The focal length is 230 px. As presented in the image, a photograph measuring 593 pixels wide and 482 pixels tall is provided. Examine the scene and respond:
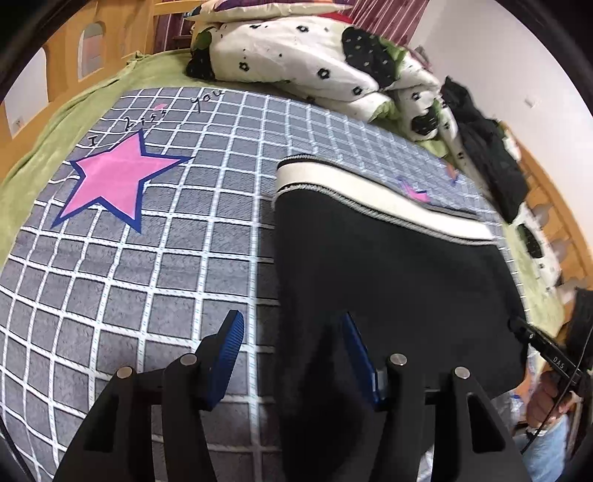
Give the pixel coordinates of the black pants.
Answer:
(389, 281)

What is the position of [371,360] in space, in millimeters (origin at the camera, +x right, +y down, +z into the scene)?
(31, 40, 79)

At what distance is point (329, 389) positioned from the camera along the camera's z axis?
4.33 inches

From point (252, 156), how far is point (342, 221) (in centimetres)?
16.9

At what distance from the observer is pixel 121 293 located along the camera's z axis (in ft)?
0.47

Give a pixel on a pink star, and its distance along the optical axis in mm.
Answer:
(111,182), 186 mm

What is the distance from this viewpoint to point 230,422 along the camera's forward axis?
0.12m

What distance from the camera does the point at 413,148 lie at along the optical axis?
477mm

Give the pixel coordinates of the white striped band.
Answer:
[370,196]

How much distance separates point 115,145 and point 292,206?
0.892 ft

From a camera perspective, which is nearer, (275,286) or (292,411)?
(292,411)

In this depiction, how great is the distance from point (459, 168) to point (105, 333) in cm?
96.2

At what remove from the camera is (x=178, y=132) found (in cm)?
26.1

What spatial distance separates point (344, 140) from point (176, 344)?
410 mm

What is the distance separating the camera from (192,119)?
285mm

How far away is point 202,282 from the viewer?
0.569 ft

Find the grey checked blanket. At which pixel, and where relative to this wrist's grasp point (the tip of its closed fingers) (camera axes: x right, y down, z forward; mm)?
[166,267], offset (-105, -26, 39)

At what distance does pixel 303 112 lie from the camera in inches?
14.87

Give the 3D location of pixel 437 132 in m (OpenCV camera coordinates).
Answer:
(0.506, -0.437, 0.588)

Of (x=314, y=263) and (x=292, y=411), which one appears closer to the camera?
(x=292, y=411)
